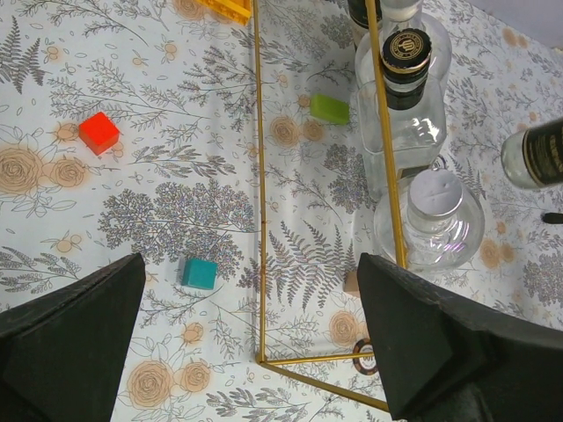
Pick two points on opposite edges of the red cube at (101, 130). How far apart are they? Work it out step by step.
Physical size ≈ 3.1 cm
Edges: (85, 143), (112, 122)
Apparent size = √((112 - 85)² + (143 - 122)²) = 34 px
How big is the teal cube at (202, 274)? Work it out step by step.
Physical size ≈ 2.9 cm
Edges: (183, 271), (215, 277)
Apparent size = √((215 - 183)² + (277 - 271)²) = 33 px
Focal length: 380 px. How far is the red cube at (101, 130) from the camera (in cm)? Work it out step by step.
Distance = focal length × physical size / apparent size = 380 × 3.1 / 34 = 34.6 cm
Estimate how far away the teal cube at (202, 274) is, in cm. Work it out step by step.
Distance = focal length × physical size / apparent size = 380 × 2.9 / 33 = 33.4 cm
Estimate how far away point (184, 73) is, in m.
0.41
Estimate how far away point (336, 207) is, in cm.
46.0
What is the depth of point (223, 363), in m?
0.36
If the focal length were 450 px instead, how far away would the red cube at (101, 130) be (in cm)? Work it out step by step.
Distance = focal length × physical size / apparent size = 450 × 3.1 / 34 = 41.0 cm
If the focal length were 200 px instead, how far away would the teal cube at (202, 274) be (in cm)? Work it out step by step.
Distance = focal length × physical size / apparent size = 200 × 2.9 / 33 = 17.6 cm
